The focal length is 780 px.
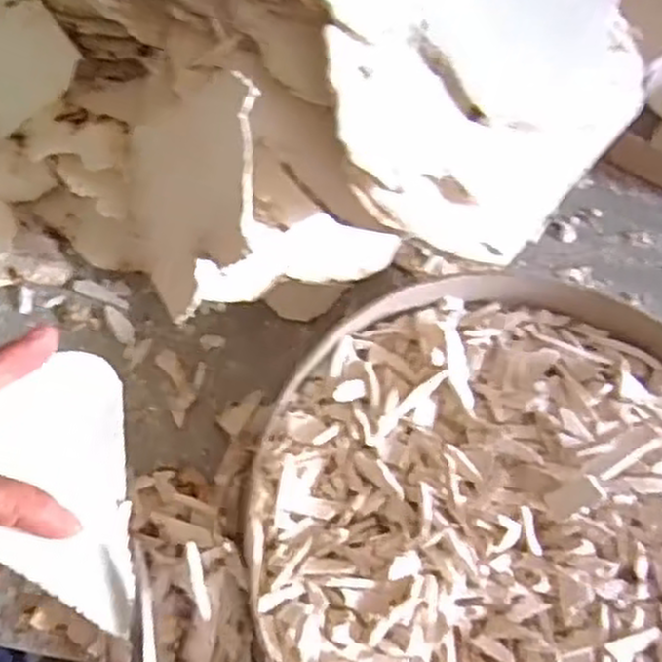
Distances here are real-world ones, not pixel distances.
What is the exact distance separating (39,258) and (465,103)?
0.273m

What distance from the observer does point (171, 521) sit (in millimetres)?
392

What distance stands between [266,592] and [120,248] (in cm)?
20.4

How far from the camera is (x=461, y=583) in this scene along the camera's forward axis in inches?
15.95

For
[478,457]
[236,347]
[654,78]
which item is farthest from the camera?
[654,78]

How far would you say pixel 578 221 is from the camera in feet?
1.811

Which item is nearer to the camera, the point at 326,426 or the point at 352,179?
the point at 352,179

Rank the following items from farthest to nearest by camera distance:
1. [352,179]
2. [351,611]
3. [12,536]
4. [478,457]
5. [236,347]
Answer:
[236,347], [478,457], [351,611], [352,179], [12,536]

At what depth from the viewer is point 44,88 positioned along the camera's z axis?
0.431 meters

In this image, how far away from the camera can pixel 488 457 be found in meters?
0.430

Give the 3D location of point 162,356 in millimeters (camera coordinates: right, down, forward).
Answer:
(-100, 15, 460)

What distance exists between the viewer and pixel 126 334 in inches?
18.16

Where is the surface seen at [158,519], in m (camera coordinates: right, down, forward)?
(-0.087, 0.094, 0.395)

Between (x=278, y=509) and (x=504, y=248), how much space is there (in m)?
0.174

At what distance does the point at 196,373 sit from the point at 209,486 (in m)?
0.072

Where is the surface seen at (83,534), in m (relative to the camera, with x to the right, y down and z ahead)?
(-0.089, 0.073, 0.281)

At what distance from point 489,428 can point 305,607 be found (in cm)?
14.2

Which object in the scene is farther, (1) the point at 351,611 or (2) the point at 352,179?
(1) the point at 351,611

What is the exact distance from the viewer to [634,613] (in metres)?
0.403

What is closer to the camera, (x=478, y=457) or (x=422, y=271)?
(x=478, y=457)

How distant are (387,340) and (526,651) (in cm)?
17.8

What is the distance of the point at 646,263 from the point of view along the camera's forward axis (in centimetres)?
54.8

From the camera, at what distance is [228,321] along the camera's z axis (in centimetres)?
47.8
